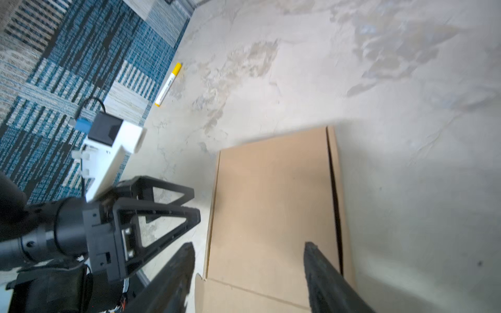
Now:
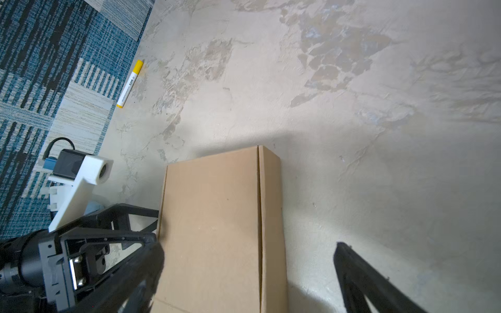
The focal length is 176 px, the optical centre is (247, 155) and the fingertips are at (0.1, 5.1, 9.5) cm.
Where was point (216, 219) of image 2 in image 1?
[281, 198]
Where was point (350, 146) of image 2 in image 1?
[420, 130]
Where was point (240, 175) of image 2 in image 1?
[306, 154]
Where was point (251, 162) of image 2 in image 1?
[319, 142]
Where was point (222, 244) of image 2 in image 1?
[290, 222]
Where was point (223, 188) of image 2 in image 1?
[287, 168]
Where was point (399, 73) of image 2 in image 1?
[472, 59]
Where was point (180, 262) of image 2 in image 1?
[239, 241]
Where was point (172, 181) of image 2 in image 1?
[226, 163]
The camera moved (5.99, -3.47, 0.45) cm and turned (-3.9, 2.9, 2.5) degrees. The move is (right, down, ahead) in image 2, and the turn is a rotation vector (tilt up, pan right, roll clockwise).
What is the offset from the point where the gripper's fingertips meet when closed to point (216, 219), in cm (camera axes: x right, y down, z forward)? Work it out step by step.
In image 1: (281, 198)
Lens distortion: small
With the camera's turn undone = (281, 198) rotated by (3.9, -2.9, -2.5) degrees = (273, 184)
Shift in x = 273 − 216 = 57 px
Pixels from centre = 273 − 247 = 26 px
Depth = (focal length × move right − pixels from centre × move ahead) ÷ shift = (176 × 5.99 − 26 × 0.45) ÷ 57 = (1054.24 − 11.7) ÷ 57 = 1042.54 ÷ 57 = 18.3 cm
Right of the camera ≈ -3.2 cm
Down from the camera ≈ 6.2 cm
From the fingertips = (right, down, depth) − fingertips = (-3.2, 6.2, 18.3) − (0.1, 5.1, 9.5) = (-3.3, 1.1, 8.8) cm
Between the fingers? no
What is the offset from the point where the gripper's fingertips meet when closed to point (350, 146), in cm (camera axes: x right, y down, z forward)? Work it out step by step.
In image 1: (420, 130)
Lens distortion: small
With the camera's turn undone = (420, 130) rotated by (3.9, -2.9, -2.5) degrees = (404, 112)
Shift in x = 404 − 350 = 54 px
Pixels from centre = 404 − 247 = 157 px
Depth = (focal length × move right − pixels from centre × move ahead) ÷ shift = (176 × 5.99 − 157 × 0.45) ÷ 54 = (1054.24 − 70.65) ÷ 54 = 983.59 ÷ 54 = 18.2 cm
Right of the camera = (x − centre x) × depth ÷ focal length = (350 − 247) × 18.2 ÷ 176 = 10.7 cm
Down from the camera = (y − centre y) × depth ÷ focal length = (146 − 155) × 18.2 ÷ 176 = -0.9 cm
From the fingertips = (right, down, depth) − fingertips = (10.7, -0.9, 18.2) − (0.1, 5.1, 9.5) = (10.6, -6.0, 8.7) cm
Between the fingers? no
